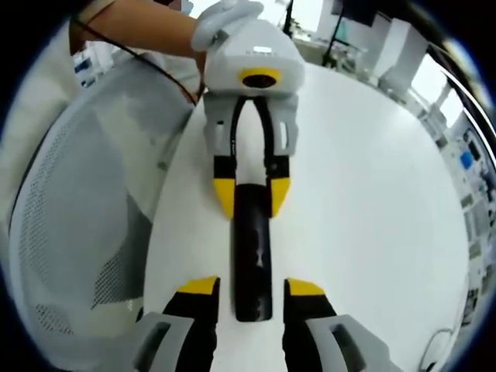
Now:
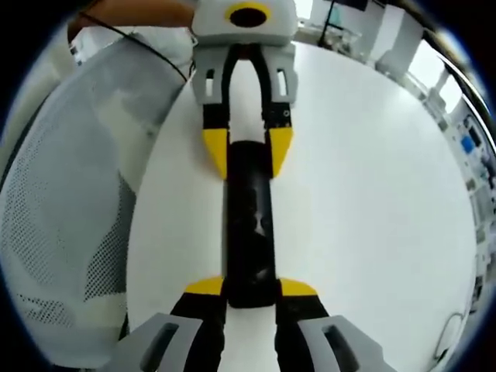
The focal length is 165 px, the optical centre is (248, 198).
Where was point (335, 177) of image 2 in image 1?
[328, 215]
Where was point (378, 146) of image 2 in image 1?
[372, 179]
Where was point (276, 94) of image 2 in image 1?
[278, 148]
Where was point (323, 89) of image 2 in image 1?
[325, 119]
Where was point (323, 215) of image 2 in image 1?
[313, 250]
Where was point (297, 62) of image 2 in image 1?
[302, 86]
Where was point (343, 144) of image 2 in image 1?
[339, 181]
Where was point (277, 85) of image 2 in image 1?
[279, 139]
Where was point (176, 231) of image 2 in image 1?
[190, 260]
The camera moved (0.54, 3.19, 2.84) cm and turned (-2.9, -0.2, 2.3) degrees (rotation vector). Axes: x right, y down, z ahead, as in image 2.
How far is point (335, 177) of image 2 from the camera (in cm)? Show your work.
In image 1: (328, 215)
Lens distortion: too large to triangulate
Depth by eye: about 16.9 cm
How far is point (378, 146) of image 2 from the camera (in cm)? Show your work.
In image 1: (372, 179)
Lens distortion: too large to triangulate
Depth by eye: about 19.7 cm
